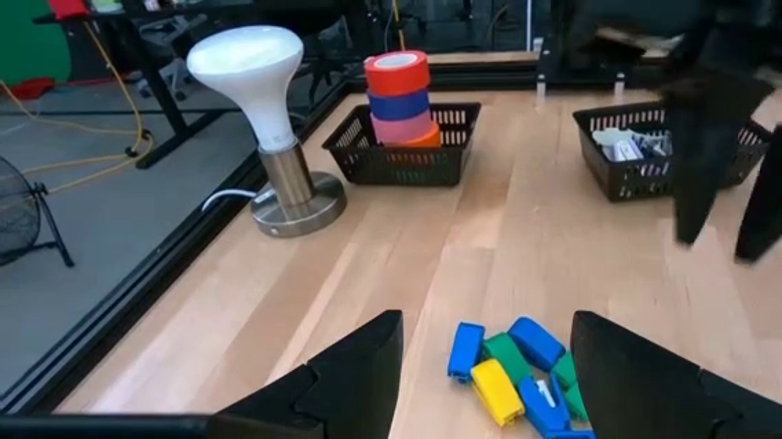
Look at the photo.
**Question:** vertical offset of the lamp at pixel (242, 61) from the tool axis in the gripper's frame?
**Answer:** 0.078 m up

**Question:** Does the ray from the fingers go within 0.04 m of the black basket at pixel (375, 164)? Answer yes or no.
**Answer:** No

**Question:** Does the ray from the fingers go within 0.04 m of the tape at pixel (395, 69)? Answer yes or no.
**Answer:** No

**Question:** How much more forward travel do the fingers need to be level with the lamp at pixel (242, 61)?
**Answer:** 0.288 m

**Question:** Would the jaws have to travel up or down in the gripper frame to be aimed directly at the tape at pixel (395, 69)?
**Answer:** Up

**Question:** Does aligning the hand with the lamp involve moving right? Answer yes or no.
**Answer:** No

